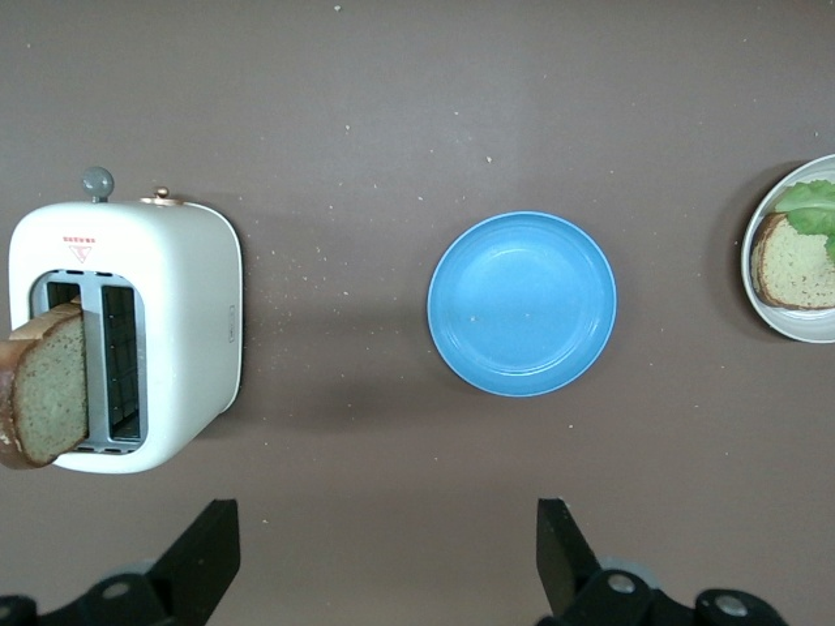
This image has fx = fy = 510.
> Someone wants to drag the blue plate seen at (523,299) to the toaster seen at (151,268). Do they drag it right or left in the picture?
left
> Going by the photo, to move the blue plate seen at (523,299) to where the tan bread slice seen at (42,357) is, would you go right or left?
left
> If a person carried the tan bread slice seen at (42,357) to the blue plate seen at (523,299), would they be moving it farther from the camera or closer to the camera?
farther
